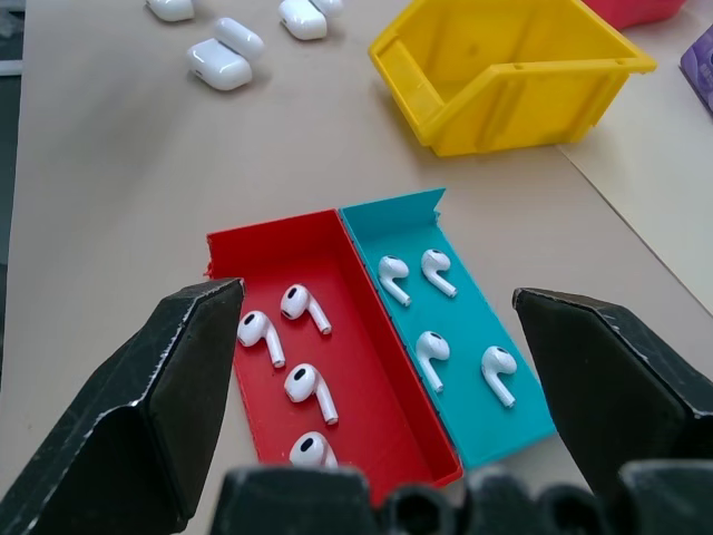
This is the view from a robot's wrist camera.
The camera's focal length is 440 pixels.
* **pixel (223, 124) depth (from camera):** 32.6 cm
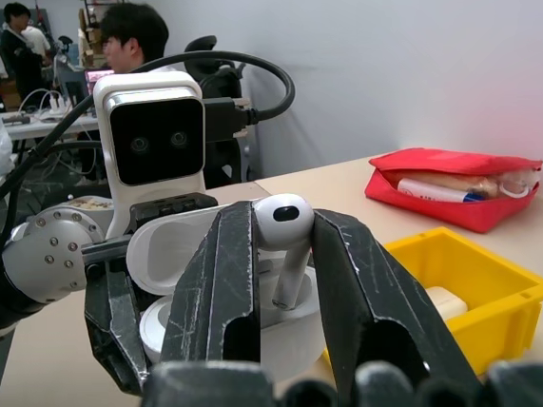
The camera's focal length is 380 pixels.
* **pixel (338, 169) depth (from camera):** 82.2 cm
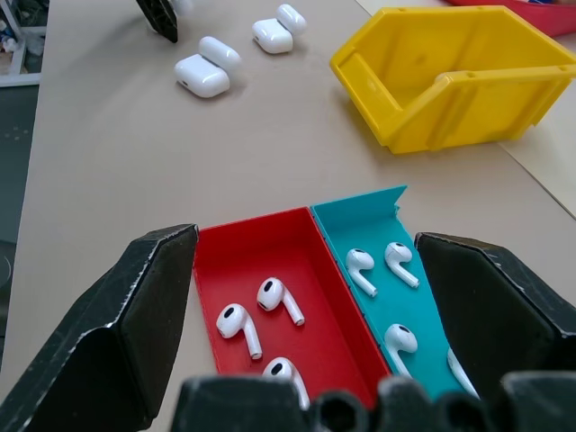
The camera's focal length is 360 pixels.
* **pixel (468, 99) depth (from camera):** 26.4 cm
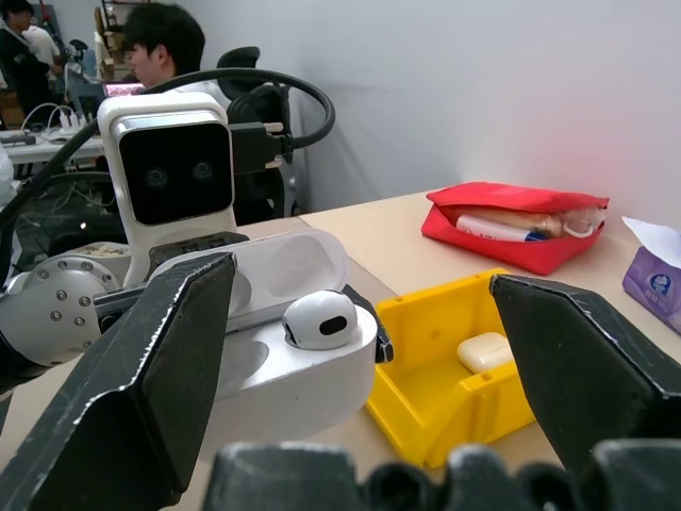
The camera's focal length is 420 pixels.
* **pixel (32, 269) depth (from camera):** 22.2 cm
